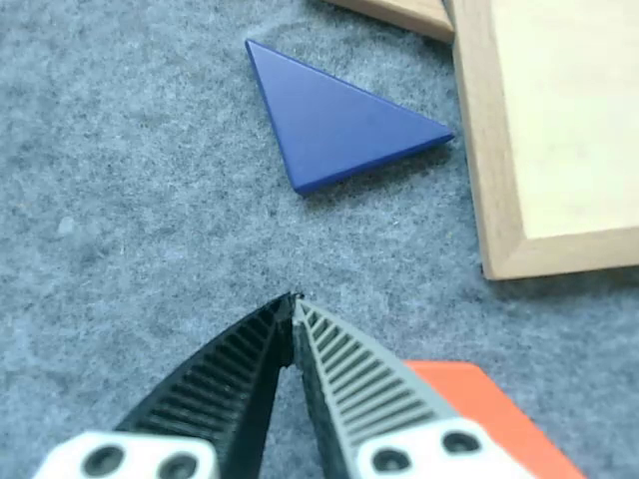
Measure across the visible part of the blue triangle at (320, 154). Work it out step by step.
Actual span ~ 3.3 cm
Endpoints: (303, 193), (351, 85)
Apparent span = sqrt((351 - 303)**2 + (193 - 85)**2) = 118 px
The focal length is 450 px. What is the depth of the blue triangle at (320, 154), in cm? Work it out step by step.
Depth = focal length * actual span / apparent span = 450 * 3.3 / 118 = 12.6 cm
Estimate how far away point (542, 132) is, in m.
0.120
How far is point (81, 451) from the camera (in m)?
0.069
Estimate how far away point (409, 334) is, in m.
0.128
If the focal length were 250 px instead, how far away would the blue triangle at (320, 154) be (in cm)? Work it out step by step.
Depth = focal length * actual span / apparent span = 250 * 3.3 / 118 = 7.0 cm
